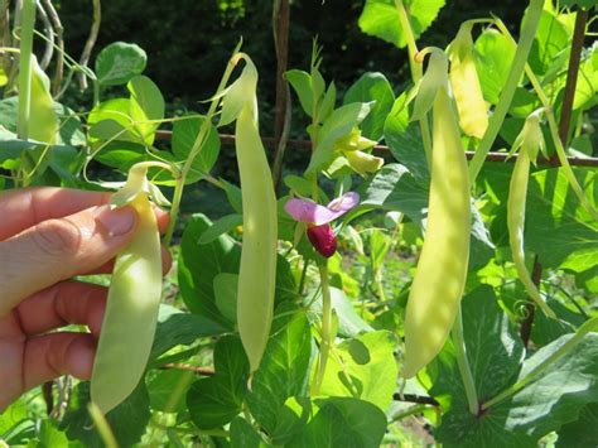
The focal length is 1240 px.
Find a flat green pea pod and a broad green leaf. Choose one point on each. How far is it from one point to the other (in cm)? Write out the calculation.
Flat green pea pod: pixel (440, 241), depth ~ 36.2 cm
Broad green leaf: pixel (415, 206), depth ~ 42.6 cm
Gap in the image plane ~ 1.1 cm
Depth gap = 42.6 - 36.2 = 6.4 cm
Distance = sqrt(gap in the image plane**2 + depth gap**2) = sqrt(1.1**2 + 6.4**2) = 6.5 cm
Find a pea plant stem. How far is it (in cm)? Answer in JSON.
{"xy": [197, 150], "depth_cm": 40.3}
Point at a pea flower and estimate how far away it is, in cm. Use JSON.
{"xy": [321, 218], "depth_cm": 41.9}
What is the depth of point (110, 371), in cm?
37.9
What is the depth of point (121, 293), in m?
0.384
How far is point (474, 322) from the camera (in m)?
0.444
